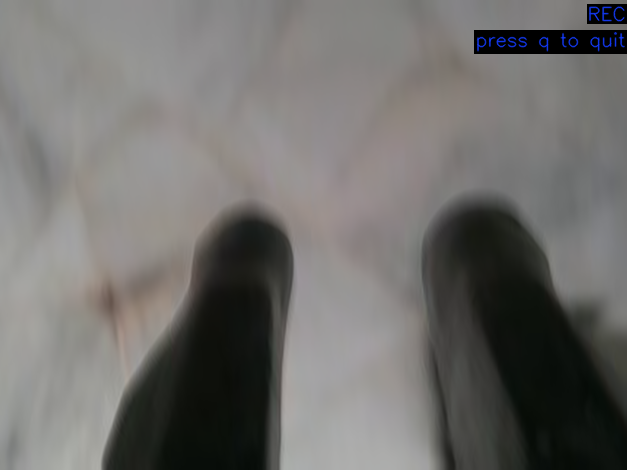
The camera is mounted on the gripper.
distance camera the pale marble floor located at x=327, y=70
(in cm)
62.8 cm
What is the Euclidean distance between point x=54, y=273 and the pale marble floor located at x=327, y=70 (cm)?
37.9 cm
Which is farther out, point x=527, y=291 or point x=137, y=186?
point x=137, y=186
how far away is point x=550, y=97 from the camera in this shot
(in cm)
59.6 cm
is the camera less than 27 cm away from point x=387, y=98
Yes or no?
no
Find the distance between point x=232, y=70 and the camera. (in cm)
64.4 cm
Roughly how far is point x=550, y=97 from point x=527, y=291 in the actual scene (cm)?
58.4 cm
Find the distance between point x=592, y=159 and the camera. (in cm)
59.0 cm
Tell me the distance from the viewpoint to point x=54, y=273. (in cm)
67.8 cm
